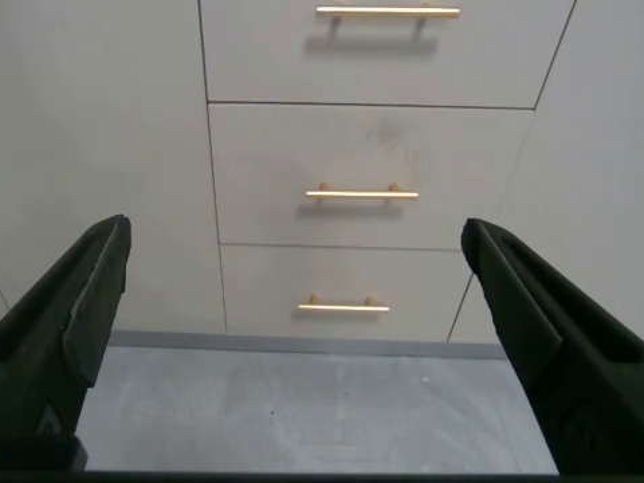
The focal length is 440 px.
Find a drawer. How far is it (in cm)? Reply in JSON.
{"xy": [471, 59], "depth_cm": 51.7}
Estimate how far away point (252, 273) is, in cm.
74.3
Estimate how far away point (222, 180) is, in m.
0.625
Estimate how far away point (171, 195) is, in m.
0.644
